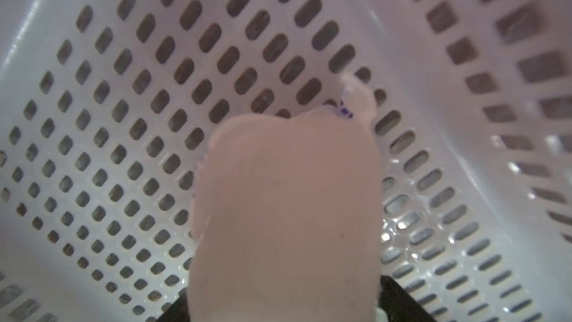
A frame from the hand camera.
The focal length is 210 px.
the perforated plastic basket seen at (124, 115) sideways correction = Left by 7.4 centimetres.
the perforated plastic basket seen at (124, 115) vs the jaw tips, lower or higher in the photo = Higher.
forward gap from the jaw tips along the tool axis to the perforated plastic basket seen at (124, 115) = 2.9 centimetres.
